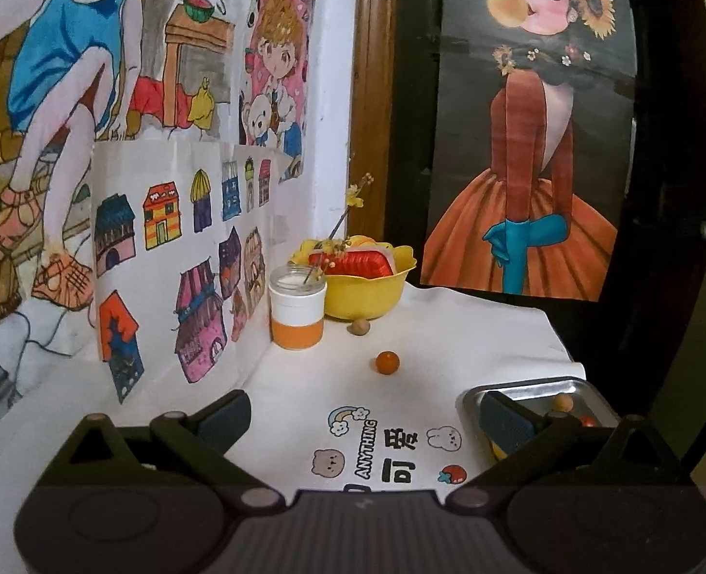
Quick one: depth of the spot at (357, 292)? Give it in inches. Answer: It's about 21.7 inches away.
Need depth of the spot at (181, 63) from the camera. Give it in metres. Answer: 0.233 metres, roughly.
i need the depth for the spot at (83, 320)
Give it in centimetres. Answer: Approximately 18.2 centimetres.
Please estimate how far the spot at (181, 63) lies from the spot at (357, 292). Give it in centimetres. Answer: It comes to 40.4 centimetres.
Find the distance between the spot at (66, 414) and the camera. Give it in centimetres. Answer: I'd estimate 16.3 centimetres.
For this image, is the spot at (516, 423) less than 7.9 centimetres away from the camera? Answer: no
